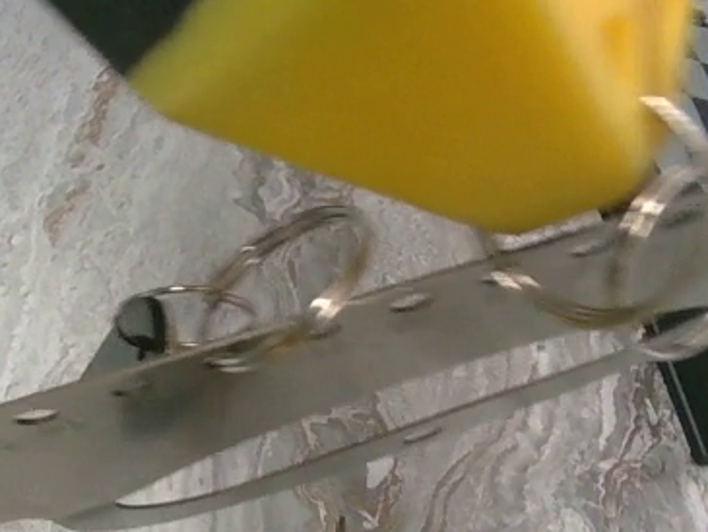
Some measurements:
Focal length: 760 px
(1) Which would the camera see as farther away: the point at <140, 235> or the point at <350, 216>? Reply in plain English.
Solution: It would be the point at <350, 216>.
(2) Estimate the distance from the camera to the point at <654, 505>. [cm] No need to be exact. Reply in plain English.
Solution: The depth is 41 cm.
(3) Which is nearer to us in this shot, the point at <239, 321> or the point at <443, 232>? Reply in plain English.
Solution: The point at <239, 321>, by the look of it.
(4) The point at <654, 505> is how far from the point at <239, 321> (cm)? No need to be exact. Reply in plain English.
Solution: The distance is about 26 cm.
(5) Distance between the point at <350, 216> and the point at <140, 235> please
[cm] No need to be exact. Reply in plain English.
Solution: ~11 cm
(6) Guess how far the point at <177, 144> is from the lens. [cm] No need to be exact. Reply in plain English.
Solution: The camera is 35 cm from the point at <177, 144>.
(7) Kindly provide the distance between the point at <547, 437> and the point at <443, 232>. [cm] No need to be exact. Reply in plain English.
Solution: I get 12 cm.
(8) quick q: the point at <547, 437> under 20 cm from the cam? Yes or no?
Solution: no
